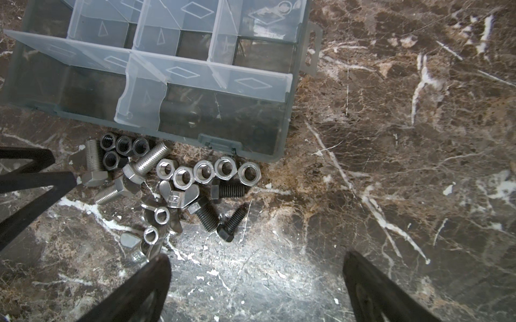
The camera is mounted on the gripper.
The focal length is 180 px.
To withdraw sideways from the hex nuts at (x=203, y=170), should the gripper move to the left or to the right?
Right.
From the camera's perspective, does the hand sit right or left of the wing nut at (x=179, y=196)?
Right.
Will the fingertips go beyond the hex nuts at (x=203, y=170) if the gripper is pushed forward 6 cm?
No.
